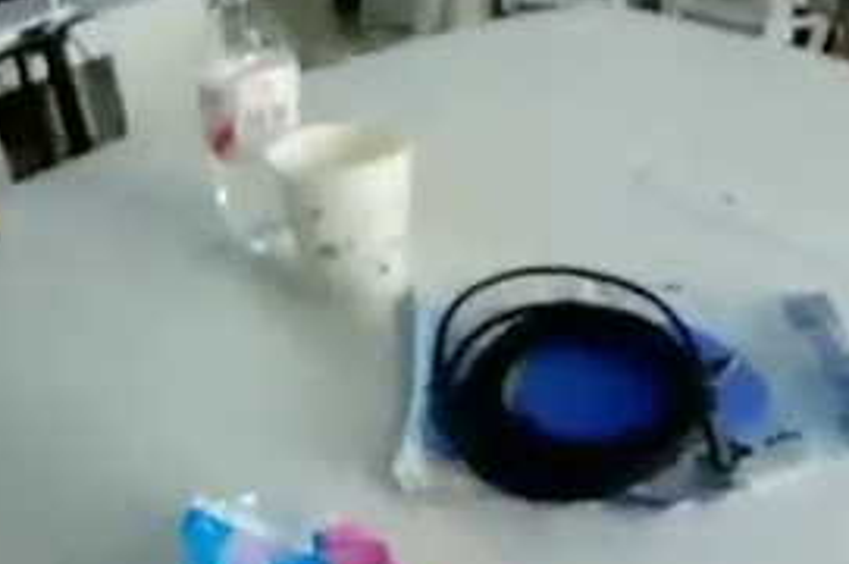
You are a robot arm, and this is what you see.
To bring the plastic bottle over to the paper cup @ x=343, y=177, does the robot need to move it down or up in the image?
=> down
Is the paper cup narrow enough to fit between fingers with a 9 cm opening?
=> yep
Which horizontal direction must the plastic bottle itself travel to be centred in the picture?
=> right
